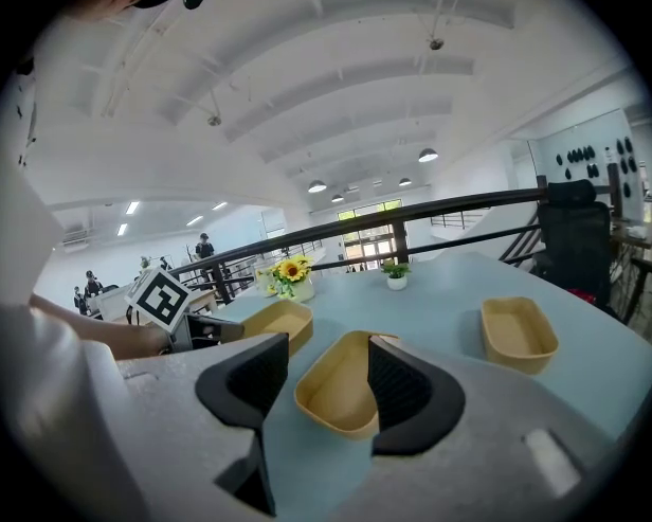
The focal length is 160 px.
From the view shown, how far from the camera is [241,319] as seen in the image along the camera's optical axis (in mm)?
538

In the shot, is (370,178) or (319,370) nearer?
(319,370)

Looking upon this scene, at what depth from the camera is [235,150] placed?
11.003 feet

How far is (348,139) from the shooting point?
153.06 inches

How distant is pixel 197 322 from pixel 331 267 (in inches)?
31.81

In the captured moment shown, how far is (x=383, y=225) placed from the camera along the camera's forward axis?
798 mm

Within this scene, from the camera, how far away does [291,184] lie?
18.779 ft

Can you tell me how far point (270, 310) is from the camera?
33.7cm

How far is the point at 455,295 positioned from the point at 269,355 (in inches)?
18.64

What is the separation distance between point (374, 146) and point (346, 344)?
5603 millimetres

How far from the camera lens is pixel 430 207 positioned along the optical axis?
0.71 metres

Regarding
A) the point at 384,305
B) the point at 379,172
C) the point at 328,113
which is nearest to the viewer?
the point at 384,305

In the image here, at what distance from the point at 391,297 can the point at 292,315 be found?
294 mm

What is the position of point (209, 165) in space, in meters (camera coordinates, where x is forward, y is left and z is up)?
(2.852, 2.668, 2.170)

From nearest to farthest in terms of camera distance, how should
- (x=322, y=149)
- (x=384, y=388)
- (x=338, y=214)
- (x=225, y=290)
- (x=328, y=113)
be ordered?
1. (x=384, y=388)
2. (x=225, y=290)
3. (x=328, y=113)
4. (x=322, y=149)
5. (x=338, y=214)

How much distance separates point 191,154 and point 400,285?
4277mm

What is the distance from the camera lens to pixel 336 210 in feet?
23.07

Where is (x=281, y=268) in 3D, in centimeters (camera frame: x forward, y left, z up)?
(55.5, 15.9, -2.6)

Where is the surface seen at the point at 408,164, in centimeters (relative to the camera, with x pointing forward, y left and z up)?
(503.5, -304.3, 356.8)

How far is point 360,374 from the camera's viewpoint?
0.22 metres

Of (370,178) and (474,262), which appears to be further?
(370,178)

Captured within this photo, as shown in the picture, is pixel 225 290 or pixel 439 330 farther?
pixel 225 290

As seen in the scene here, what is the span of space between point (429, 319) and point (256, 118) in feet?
13.95
